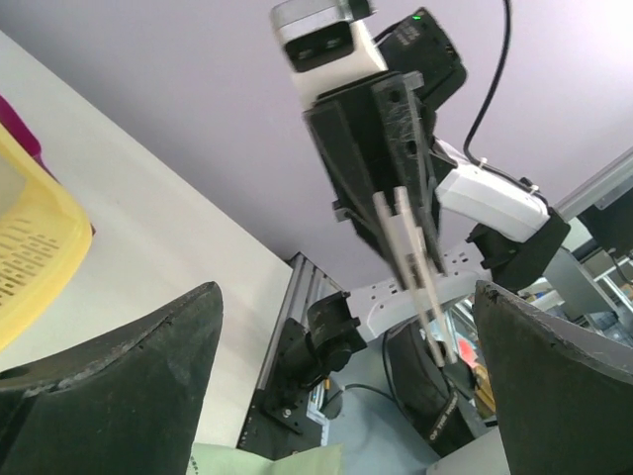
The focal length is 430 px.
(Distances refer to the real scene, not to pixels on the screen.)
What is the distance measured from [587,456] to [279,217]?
839mm

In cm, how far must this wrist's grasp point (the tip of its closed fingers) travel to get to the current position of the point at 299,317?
63.0

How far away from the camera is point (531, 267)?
20.52 inches

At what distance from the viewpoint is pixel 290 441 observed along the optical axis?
0.562 m

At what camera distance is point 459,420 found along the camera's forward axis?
2.478 feet

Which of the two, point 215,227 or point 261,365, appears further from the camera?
point 215,227

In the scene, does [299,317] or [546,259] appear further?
[299,317]

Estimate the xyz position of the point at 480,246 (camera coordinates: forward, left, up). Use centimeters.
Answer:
(55.3, -22.0, -1.2)

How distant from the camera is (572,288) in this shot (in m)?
1.074

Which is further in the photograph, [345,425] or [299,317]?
[299,317]

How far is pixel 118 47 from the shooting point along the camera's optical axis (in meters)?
0.777

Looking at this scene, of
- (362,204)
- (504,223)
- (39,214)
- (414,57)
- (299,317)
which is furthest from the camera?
(299,317)

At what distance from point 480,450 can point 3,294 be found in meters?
0.664

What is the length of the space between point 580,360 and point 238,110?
800mm

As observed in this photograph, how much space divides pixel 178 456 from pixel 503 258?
0.501m

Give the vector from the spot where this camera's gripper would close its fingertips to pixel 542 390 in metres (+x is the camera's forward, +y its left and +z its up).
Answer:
(-0.058, -0.040, -0.016)

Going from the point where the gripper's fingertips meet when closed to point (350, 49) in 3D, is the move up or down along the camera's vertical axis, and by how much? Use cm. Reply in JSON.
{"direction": "up", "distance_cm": 13.3}

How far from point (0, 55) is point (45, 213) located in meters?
0.428

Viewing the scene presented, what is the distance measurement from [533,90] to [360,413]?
626mm

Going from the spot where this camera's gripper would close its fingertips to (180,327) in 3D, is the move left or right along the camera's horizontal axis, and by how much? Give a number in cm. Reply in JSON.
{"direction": "left", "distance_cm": 4.6}

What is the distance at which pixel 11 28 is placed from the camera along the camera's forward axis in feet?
2.560

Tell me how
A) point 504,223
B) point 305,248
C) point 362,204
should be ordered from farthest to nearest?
point 305,248 > point 504,223 > point 362,204

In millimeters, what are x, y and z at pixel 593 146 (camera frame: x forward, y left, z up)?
(738, -511, 167)

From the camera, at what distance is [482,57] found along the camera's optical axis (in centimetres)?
69.6

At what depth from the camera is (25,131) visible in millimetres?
545

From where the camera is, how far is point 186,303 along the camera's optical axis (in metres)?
0.121

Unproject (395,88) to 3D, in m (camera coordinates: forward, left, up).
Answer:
(0.251, -0.047, 0.089)
